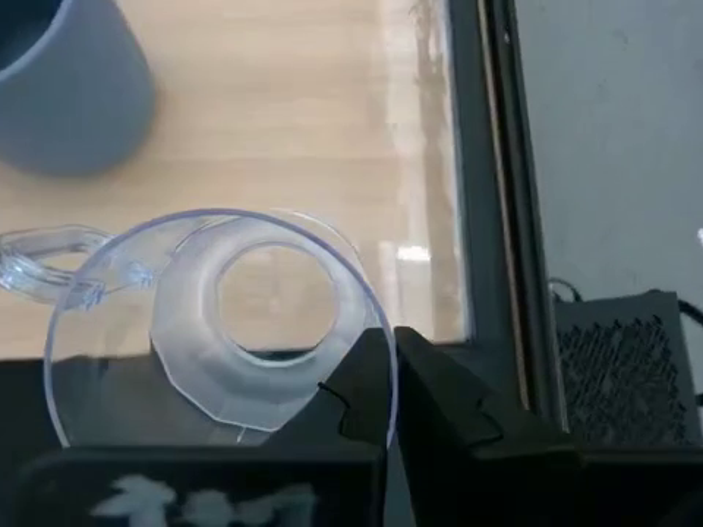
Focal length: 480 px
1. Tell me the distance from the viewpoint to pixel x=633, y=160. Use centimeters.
125.0
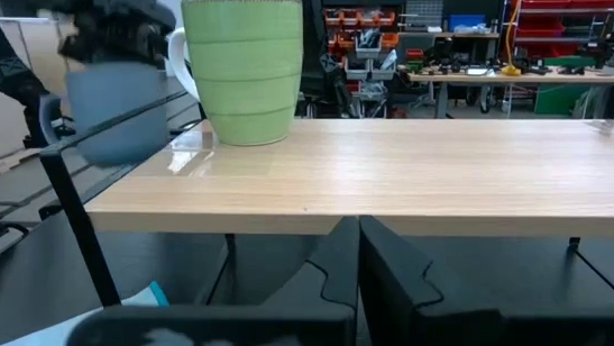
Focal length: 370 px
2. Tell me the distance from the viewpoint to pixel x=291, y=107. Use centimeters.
30.1
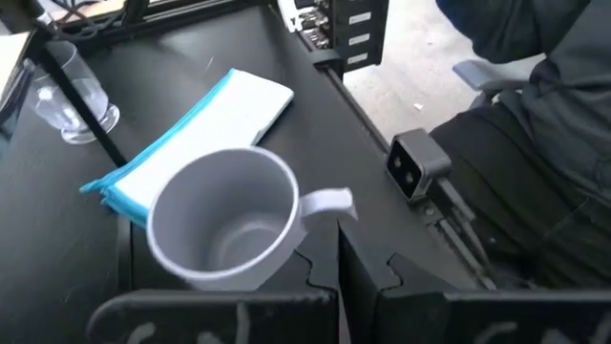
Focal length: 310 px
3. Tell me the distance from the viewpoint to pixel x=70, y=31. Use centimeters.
48.3
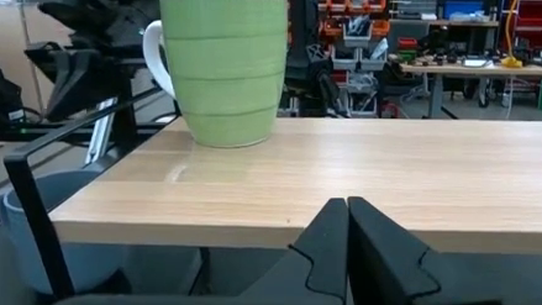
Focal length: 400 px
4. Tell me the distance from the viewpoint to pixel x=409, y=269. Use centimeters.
6.5
